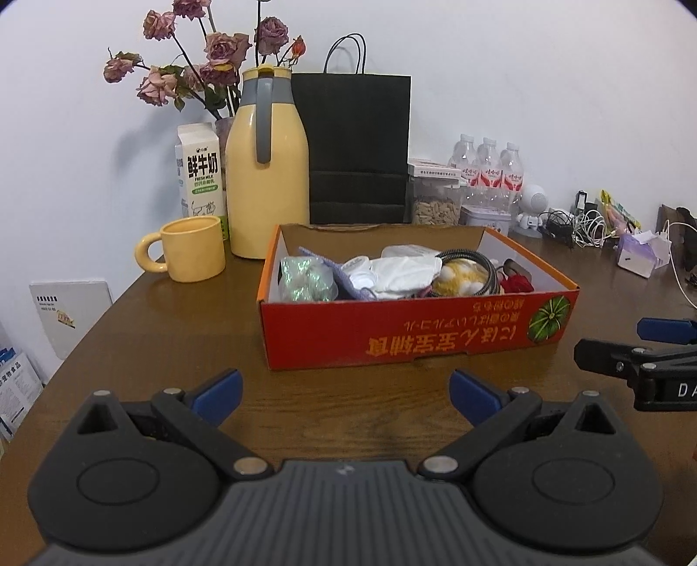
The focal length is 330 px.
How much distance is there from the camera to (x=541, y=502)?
0.138ft

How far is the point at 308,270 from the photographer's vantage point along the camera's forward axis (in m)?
0.309

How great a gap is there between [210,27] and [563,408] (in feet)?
2.797

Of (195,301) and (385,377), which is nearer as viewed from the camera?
(385,377)

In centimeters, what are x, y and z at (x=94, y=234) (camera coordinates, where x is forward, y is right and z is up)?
(70.5, -70.8, 15.8)

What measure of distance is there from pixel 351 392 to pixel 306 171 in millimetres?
376

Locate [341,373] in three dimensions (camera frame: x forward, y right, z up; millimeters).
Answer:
(281, -4, -73)

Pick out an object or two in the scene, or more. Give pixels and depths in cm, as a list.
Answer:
- red box (418, 336): 27.7 cm
- shiny crinkled wrapper (306, 280): 30.6 cm
- yellow mug (191, 255): 41.8 cm
- black paper bag (356, 148): 57.9 cm
- yellow jug (265, 173): 44.7 cm

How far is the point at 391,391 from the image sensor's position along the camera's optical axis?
0.261 meters

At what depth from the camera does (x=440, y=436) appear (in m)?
0.218

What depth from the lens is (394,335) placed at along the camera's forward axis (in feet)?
0.895

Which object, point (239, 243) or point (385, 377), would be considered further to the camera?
point (239, 243)

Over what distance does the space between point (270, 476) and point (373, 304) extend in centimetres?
20.1

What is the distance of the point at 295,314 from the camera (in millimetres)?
250

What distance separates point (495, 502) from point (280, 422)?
0.683ft

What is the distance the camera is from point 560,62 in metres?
0.564

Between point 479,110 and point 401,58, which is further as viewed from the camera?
point 479,110

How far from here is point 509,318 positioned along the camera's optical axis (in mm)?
284
